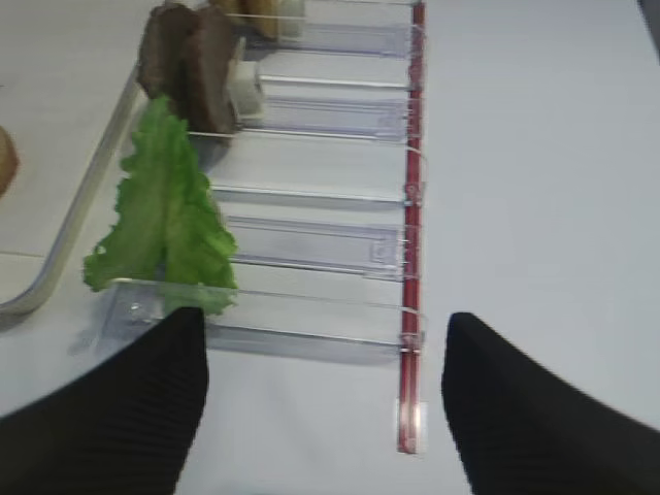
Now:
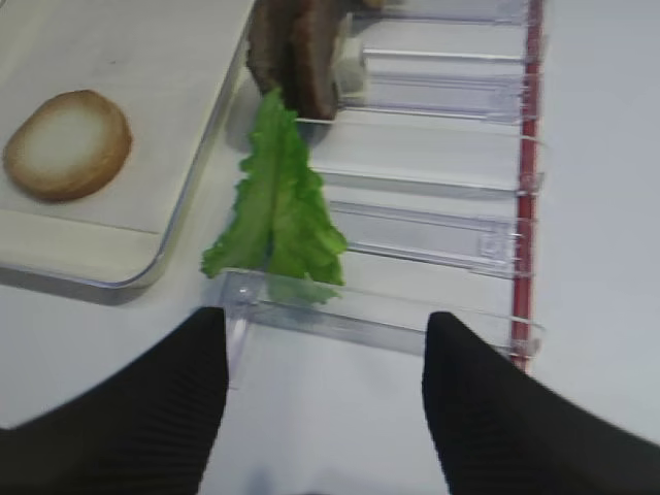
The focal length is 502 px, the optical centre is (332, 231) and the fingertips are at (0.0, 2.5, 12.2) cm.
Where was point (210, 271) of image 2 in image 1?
[95, 283]
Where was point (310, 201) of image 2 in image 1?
[199, 203]
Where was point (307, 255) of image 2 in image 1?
[199, 262]
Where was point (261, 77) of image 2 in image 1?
[152, 91]
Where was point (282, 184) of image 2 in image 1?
[172, 191]
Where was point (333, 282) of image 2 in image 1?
[226, 285]
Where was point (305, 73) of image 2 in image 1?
[197, 88]
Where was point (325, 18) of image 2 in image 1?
[218, 39]
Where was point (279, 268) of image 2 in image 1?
[172, 279]
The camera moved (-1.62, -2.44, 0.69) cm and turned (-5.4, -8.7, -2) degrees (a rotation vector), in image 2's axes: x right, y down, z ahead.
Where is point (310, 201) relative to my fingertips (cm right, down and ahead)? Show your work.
Same point in image 1: (199, 203)
Lens distortion: small
With the camera's turn undone = (199, 203) rotated by (5.4, 8.7, 2) degrees = (279, 153)
Parallax in y = 153 - 201 = -48 px
Pixels from centre = 153 - 231 = -78 px
Depth = (focal length * move down - pixels from centre * move ahead) / parallax = (502 * (-2.44) - (-78) * 0.69) / (-48) = (-1224.88 - (-53.82)) / (-48) = -1171.06 / (-48) = 24.4 cm
Right of the camera = (x - centre x) * depth / focal length = (310 - 332) * 24.4 / 502 = -1.1 cm
Down from the camera = (y - centre y) * depth / focal length = (201 - 231) * 24.4 / 502 = -1.5 cm
Offset = (right, down, depth) - fingertips = (-1.1, -1.5, 24.4) - (0.0, 2.5, 12.2) = (-1.1, -4.0, 12.2) cm
Between the fingers? no
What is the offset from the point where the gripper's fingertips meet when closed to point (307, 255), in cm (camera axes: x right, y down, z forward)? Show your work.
Same point in image 1: (199, 262)
Lens distortion: small
With the camera's turn undone = (199, 262) rotated by (5.4, 8.7, 2) degrees = (278, 211)
Parallax in y = 211 - 255 = -44 px
Pixels from centre = 211 - 231 = -20 px
Depth = (focal length * move down - pixels from centre * move ahead) / parallax = (502 * (-2.44) - (-20) * 0.69) / (-44) = (-1224.88 - (-13.8)) / (-44) = -1211.08 / (-44) = 27.5 cm
Right of the camera = (x - centre x) * depth / focal length = (307 - 332) * 27.5 / 502 = -1.4 cm
Down from the camera = (y - centre y) * depth / focal length = (255 - 231) * 27.5 / 502 = 1.3 cm
Offset = (right, down, depth) - fingertips = (-1.4, 1.3, 27.5) - (0.0, 2.5, 12.2) = (-1.4, -1.2, 15.3) cm
Between the fingers? no
